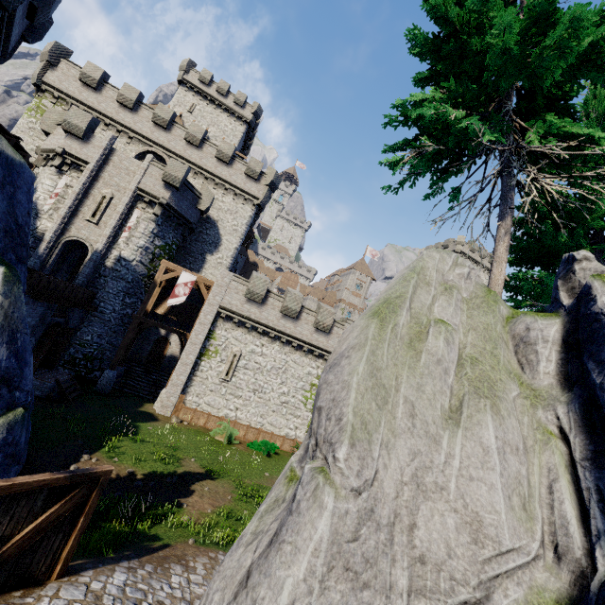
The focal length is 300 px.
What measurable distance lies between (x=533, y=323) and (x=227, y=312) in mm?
20618

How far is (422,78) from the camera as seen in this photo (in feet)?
27.9

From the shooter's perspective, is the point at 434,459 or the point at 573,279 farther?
the point at 573,279

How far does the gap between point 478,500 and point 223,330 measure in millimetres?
21637

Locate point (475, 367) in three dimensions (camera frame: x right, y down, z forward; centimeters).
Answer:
(170, 63, 296)

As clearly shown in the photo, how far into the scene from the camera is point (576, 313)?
319cm

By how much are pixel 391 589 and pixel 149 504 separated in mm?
11517

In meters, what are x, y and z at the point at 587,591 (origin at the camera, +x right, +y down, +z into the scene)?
(1.71, 1.73, 1.81)

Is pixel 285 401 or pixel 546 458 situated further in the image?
pixel 285 401

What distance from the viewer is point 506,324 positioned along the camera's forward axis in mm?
3824

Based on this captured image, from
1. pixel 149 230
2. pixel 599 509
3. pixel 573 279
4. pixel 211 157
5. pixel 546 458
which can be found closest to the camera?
pixel 599 509

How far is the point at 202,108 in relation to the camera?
4153 cm

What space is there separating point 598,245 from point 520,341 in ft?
28.0

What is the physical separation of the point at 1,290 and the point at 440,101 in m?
12.3

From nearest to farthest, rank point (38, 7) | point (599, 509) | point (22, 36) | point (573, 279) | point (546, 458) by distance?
point (599, 509) → point (546, 458) → point (573, 279) → point (38, 7) → point (22, 36)

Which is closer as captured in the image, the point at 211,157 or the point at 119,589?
the point at 119,589

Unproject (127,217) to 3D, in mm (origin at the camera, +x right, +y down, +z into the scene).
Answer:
(-13179, -6359, 22734)

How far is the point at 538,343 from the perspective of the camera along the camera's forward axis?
126 inches

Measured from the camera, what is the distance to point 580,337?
114 inches

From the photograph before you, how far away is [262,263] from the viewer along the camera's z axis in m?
72.6

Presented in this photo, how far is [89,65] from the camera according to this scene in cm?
2547

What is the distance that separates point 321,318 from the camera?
2420cm

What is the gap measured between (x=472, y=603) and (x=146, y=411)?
70.9ft
